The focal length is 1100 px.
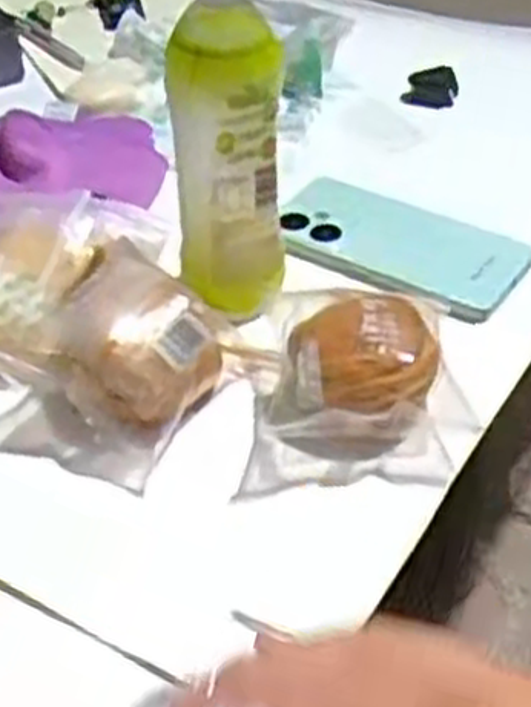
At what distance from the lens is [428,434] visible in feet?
1.84

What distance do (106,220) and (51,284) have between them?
55mm

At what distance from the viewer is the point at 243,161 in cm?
59.3

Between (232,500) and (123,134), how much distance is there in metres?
0.33

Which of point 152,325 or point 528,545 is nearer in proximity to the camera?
point 152,325

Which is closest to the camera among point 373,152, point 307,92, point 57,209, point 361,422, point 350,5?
point 361,422

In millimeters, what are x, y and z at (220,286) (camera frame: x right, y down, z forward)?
(-28, -41, 666)

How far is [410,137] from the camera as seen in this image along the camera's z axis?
1298mm

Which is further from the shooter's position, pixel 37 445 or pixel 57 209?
pixel 57 209

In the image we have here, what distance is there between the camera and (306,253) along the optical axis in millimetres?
707

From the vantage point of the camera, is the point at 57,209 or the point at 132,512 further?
the point at 57,209

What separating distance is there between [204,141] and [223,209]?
4.5 centimetres

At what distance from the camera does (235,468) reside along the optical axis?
572 mm

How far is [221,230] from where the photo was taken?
2.056 ft

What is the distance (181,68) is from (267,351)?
170mm

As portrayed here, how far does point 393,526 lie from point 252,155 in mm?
210

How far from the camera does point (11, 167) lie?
2.400 ft

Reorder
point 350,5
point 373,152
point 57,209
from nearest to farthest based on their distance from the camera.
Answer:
point 57,209 → point 350,5 → point 373,152

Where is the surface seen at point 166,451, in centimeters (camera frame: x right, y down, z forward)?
(-5.2, 5.1, 57.3)

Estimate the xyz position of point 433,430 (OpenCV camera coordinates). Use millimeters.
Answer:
(85, 39, 560)

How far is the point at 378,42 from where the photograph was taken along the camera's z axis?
1.11 m

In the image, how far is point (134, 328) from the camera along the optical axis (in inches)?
22.99

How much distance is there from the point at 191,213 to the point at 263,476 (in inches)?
6.36
